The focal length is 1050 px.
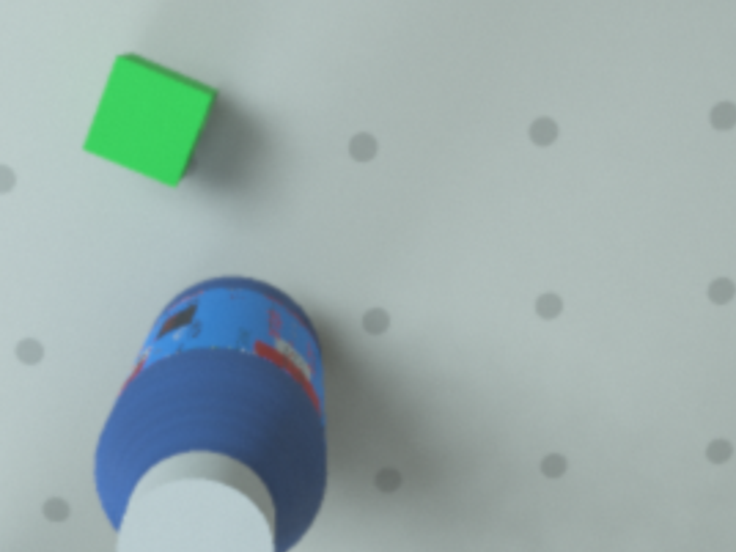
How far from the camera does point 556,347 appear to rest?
12.51 inches

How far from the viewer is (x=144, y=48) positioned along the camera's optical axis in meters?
0.29

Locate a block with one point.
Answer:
[149,119]

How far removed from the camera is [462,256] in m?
0.31

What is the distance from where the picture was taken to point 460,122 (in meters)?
0.30

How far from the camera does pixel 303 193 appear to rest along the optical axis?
30.2 cm

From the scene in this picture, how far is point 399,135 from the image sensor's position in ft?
0.98

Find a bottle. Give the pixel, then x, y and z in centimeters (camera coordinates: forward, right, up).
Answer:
(215, 446), at (21.2, -3.1, -3.5)
